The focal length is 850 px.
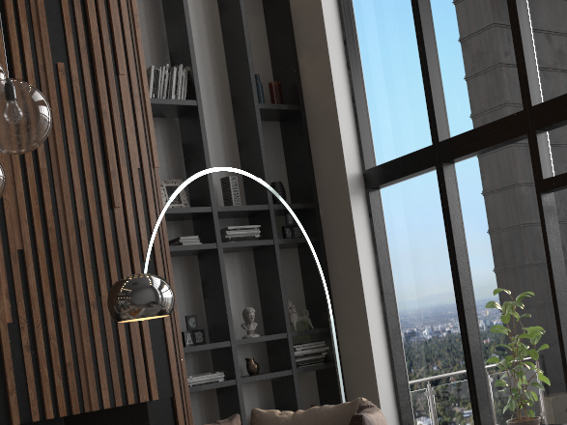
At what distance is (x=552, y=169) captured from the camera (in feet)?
17.6

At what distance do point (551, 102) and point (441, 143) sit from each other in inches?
38.6

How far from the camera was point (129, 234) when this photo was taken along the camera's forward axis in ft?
19.3

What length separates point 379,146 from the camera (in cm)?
676

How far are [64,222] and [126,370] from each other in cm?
106

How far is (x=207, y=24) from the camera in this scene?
7.17m

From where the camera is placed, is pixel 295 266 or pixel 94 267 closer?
pixel 94 267

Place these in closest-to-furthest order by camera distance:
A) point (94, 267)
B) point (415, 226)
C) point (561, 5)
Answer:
1. point (561, 5)
2. point (94, 267)
3. point (415, 226)

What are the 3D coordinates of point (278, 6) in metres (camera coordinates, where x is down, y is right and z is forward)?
(-1.71, -0.03, 7.31)

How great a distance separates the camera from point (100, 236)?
5.79m

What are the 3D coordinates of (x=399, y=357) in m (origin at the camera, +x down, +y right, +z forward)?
(1.15, 0.91, 6.57)

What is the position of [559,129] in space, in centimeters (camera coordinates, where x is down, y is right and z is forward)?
(-52, 173, 529)

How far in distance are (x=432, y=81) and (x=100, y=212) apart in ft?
8.18

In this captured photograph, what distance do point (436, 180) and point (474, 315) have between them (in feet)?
3.42

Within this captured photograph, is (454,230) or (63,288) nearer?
(63,288)

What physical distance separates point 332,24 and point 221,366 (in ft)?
9.32

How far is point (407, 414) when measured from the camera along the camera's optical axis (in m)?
6.50

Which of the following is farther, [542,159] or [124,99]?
[124,99]

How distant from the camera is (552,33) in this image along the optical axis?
5.32m

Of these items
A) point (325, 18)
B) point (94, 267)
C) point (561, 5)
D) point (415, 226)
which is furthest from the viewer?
point (325, 18)

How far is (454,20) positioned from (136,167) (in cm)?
245

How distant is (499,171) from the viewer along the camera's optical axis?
5.71 m

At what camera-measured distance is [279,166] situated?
728 centimetres
